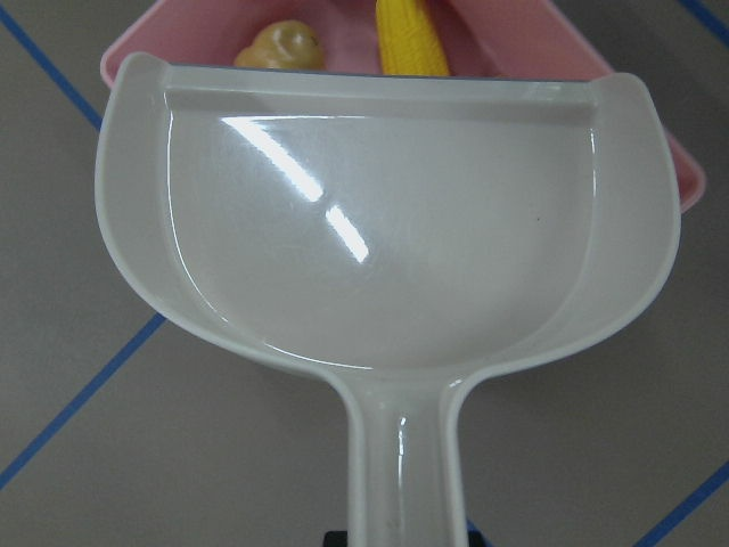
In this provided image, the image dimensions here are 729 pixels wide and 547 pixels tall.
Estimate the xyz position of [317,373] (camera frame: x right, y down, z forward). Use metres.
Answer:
(-0.015, 0.029, 0.162)

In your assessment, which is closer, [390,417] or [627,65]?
[390,417]

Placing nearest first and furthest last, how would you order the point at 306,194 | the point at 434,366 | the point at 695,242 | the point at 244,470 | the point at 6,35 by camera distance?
the point at 434,366 → the point at 306,194 → the point at 695,242 → the point at 244,470 → the point at 6,35

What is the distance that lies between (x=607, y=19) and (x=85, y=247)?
0.471m

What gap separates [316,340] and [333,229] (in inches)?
1.93

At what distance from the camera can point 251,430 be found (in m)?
0.442

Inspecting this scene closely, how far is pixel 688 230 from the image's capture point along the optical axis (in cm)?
40.4

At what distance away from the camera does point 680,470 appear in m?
0.399

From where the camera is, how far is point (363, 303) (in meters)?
0.219

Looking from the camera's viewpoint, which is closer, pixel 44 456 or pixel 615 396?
pixel 615 396

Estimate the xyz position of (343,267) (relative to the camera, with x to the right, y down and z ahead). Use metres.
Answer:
(-0.009, -0.004, 0.224)

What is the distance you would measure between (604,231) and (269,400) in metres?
0.306

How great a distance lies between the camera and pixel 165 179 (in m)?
0.232

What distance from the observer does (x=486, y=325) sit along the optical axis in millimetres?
217

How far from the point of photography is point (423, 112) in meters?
0.246

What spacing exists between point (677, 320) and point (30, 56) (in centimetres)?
59.2

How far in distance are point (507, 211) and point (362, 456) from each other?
0.134 m

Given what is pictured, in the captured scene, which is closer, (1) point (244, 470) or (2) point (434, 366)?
(2) point (434, 366)

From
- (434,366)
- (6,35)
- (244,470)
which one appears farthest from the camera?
(6,35)

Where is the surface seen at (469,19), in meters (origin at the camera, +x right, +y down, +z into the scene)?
(0.082, -0.201, 0.415)

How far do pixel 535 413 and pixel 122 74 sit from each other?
0.358 m

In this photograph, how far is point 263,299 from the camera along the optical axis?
0.715 feet

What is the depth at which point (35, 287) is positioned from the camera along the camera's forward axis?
469mm
